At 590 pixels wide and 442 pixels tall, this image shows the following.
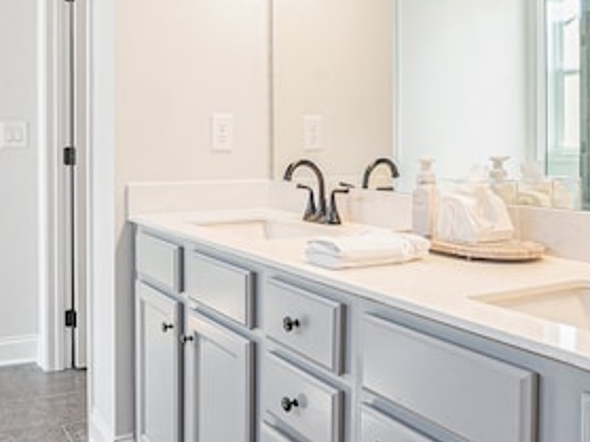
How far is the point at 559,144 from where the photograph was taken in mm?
1647

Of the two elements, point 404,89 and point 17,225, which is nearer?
point 404,89

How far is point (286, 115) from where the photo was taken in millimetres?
2477

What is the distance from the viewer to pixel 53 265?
3.26m

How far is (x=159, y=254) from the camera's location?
207 centimetres

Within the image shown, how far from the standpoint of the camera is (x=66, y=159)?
3.21 meters

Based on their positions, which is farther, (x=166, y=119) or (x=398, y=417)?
(x=166, y=119)

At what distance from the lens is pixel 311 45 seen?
2.36 metres

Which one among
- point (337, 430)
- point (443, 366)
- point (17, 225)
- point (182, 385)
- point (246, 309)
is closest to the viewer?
point (443, 366)

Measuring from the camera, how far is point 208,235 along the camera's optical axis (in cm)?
187

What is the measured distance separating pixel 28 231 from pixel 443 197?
2.45m

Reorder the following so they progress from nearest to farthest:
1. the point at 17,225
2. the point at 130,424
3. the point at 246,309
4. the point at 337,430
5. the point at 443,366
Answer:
the point at 443,366, the point at 337,430, the point at 246,309, the point at 130,424, the point at 17,225

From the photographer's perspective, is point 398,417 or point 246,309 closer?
point 398,417

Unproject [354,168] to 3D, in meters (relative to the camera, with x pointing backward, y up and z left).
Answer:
(-2.26, 0.18, -0.19)

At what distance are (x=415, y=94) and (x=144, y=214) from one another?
0.99 m

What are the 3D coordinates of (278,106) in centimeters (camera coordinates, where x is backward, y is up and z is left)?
(-250, 44, 7)

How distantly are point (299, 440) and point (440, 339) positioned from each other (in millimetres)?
515

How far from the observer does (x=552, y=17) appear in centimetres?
163

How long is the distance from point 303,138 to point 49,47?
156cm

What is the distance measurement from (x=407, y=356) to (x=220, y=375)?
0.71 metres

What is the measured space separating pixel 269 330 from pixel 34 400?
186 centimetres

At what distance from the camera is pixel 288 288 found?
150 centimetres

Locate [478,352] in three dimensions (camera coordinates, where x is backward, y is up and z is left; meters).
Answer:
(-1.09, -0.19, -0.27)
